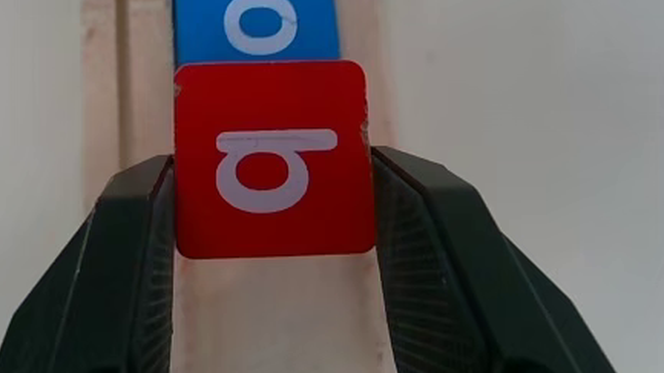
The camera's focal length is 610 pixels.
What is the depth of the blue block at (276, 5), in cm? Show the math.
Physical span ≈ 3.2 cm
Edge pixels: (173, 9), (333, 4)
Span in the image = √((333 - 173)² + (9 - 4)²) = 160 px
Depth = focal length × physical span / span in the image = 610 × 3.2 / 160 = 12.2 cm
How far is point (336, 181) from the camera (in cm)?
9.6
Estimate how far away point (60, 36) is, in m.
0.13
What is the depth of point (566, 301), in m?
0.06
